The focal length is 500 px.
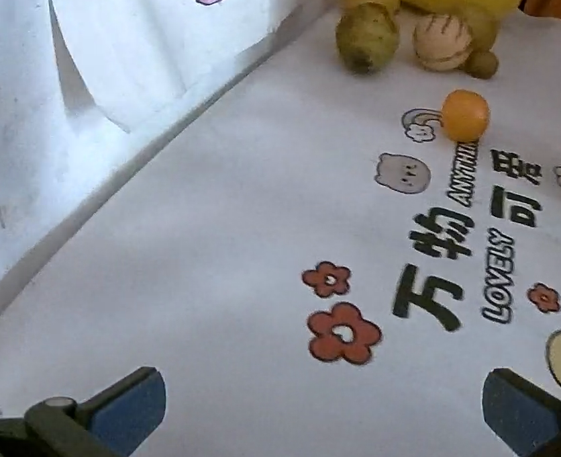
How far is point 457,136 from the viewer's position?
31.1 cm

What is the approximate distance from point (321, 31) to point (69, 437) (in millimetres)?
427

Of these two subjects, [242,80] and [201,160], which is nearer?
[201,160]

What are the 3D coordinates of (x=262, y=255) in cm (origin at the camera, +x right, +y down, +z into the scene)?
(-0.8, 1.2, 22.9)

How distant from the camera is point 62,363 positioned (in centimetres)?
17.5

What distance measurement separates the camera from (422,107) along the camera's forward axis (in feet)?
1.142

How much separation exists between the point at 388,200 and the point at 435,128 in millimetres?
96

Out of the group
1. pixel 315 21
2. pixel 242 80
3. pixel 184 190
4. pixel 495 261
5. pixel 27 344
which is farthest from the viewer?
pixel 315 21

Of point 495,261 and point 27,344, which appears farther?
point 495,261

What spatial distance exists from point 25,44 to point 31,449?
0.498 feet

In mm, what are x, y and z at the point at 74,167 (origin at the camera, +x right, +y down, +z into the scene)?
(-99, -30, 223)

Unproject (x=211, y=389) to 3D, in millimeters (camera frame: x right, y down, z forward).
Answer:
(-26, 59, 177)

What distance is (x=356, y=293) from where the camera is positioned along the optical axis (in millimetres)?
216

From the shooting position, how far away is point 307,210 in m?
0.254

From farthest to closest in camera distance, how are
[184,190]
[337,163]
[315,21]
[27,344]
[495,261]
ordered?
[315,21] > [337,163] > [184,190] > [495,261] > [27,344]

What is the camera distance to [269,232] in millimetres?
240

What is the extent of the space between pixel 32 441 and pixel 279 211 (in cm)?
18.3

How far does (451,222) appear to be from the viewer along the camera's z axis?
0.256 meters

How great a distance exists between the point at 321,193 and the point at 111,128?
0.380 feet

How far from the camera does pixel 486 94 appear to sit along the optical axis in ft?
1.240

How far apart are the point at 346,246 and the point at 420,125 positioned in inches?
5.42

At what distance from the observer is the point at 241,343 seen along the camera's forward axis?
7.61 inches

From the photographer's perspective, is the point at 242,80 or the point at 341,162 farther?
the point at 242,80
